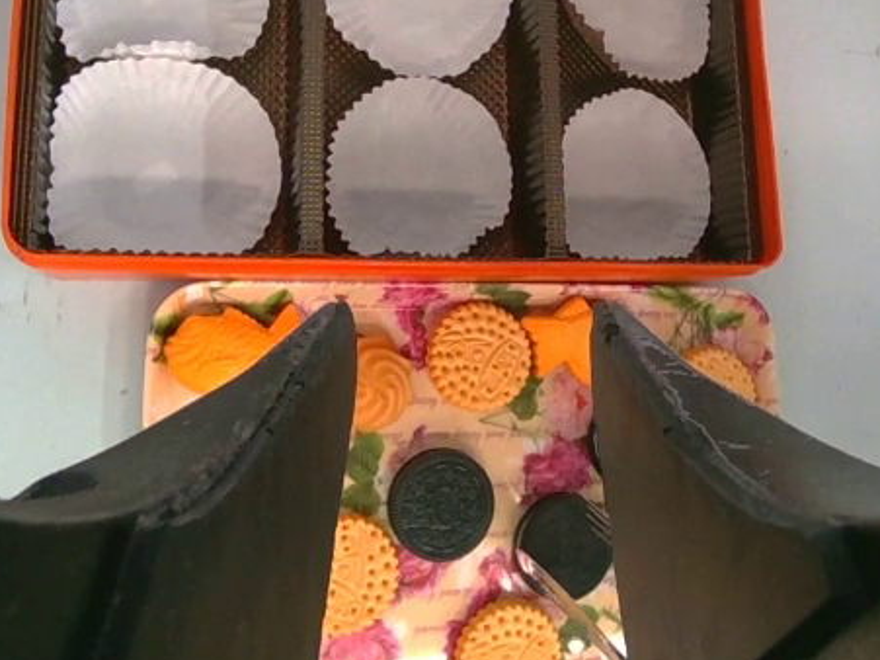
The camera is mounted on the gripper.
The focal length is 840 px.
If a horizontal line sweeps up the photo from its bottom edge, which would it touch first, the black cookie @ column 438, row 506 or the orange cookie @ column 479, row 354?

the black cookie

Treating the image as a 2D array with row 0 at the bottom, is the black cookie @ column 438, row 506 in a higher-numbered row than the orange cookie @ column 479, row 354?

no

